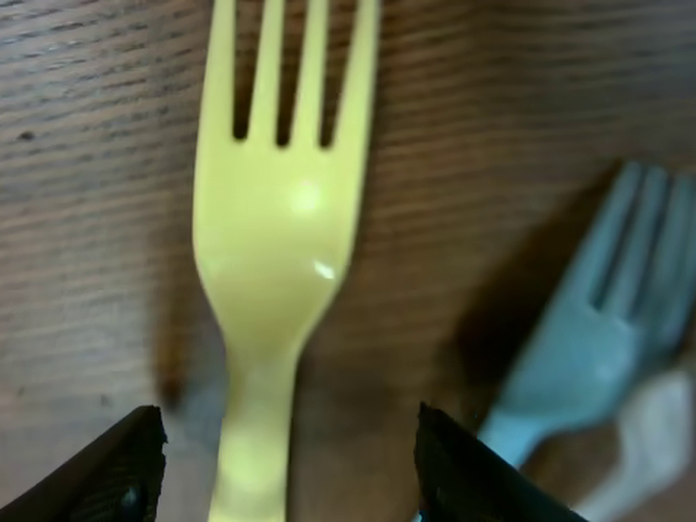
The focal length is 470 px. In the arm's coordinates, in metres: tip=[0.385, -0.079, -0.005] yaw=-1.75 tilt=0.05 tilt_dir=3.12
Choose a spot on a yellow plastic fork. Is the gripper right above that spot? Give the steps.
Yellow plastic fork: at (277, 193)
Going straight down, the gripper lands at: (287, 428)
Error right in the picture ≈ -0.001 m
Error up in the picture ≈ 0.051 m
Picture right, in the arm's axes = (cos(yaw), sin(yaw)) = (cos(-1.75), sin(-1.75)) = (-0.178, -0.984)
Picture up, in the arm's axes = (-sin(yaw), cos(yaw)) = (0.984, -0.178)
Move = error right × picture right + error up × picture up = -0.001 × (-0.178, -0.984) + 0.051 × (0.984, -0.178) = (0.050, -0.008) m
Goal = tip + move = (0.385, -0.079) + (0.050, -0.008) = (0.435, -0.087) m
Distance to move = √(0.050² + (-0.008)²) = 0.051 m
Lined up (within 0.02 m)? 0.051 ≥ 0.02, so no
